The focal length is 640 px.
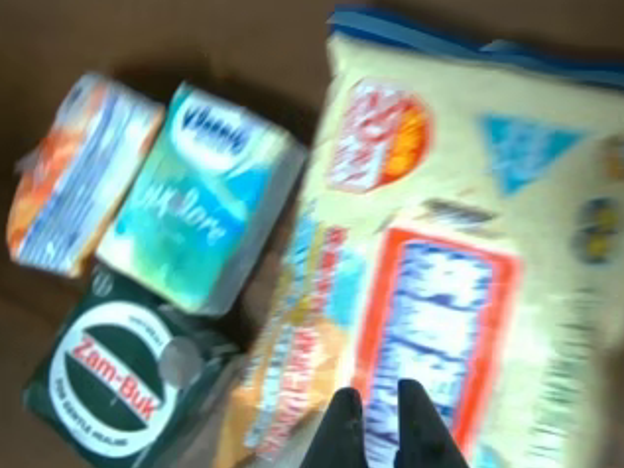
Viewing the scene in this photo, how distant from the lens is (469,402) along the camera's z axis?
18.0 cm

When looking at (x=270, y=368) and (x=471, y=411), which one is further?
(x=270, y=368)

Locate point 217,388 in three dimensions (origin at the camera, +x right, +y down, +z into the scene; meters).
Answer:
(-0.034, 0.056, 0.238)

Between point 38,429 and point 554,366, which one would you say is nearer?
point 554,366

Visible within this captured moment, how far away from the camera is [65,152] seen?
9.23 inches

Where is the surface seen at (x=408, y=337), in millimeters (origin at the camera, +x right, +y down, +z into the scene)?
(29, 31, 192)

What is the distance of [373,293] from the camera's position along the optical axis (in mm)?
199

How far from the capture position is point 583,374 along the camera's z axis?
16.7cm

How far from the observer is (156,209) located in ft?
0.78

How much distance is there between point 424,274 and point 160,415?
0.11 meters

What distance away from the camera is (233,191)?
23.1cm

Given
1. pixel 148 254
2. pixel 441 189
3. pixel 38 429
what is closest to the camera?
pixel 441 189

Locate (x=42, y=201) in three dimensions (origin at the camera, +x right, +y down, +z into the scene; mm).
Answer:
(-95, -12, 233)

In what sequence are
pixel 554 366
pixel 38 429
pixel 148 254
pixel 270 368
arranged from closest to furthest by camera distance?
1. pixel 554 366
2. pixel 270 368
3. pixel 148 254
4. pixel 38 429

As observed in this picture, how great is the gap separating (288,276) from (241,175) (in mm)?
40

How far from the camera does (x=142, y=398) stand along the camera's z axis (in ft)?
0.78

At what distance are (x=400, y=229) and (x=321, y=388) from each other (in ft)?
0.18

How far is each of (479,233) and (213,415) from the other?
13.1 centimetres

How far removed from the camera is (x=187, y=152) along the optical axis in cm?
23.6

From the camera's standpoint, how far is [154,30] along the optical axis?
286mm

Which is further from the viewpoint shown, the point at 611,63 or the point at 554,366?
the point at 611,63

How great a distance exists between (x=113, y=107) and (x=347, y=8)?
9.3 cm

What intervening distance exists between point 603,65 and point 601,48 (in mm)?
25
